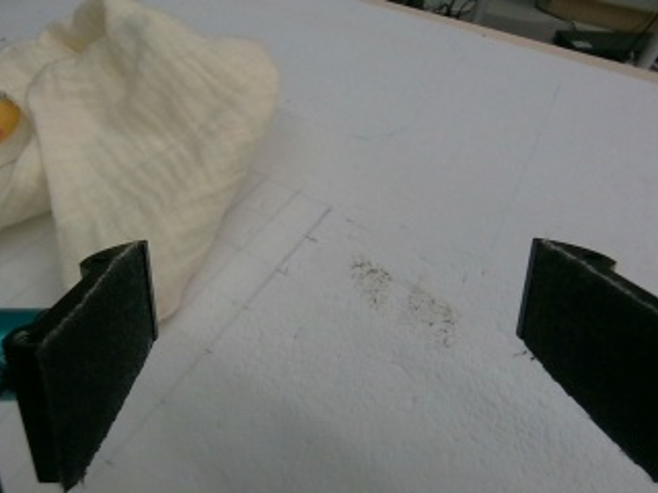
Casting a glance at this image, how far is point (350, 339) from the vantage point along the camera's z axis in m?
0.173

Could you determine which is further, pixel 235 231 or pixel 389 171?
pixel 389 171

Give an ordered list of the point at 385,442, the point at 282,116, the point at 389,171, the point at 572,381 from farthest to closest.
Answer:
the point at 282,116, the point at 389,171, the point at 385,442, the point at 572,381

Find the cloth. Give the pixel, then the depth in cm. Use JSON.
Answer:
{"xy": [132, 114], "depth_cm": 19.4}

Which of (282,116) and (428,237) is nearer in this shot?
(428,237)

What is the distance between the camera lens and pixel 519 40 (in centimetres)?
38.6

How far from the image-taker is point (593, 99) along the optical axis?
0.324 meters

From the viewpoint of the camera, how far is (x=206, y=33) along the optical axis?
34.1cm

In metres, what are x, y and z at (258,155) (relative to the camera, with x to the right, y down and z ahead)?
(-0.040, -0.050, 0.244)

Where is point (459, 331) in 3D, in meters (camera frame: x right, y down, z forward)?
(0.051, 0.034, 0.181)

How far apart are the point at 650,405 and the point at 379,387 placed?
0.327 feet

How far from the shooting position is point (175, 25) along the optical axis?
196 millimetres

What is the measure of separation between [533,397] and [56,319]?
15.9cm

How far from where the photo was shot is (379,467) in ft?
0.469

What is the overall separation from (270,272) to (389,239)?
0.193 feet

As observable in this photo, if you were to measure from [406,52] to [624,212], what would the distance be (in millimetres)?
192

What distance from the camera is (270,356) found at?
0.539 ft

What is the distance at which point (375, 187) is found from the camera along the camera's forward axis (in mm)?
235
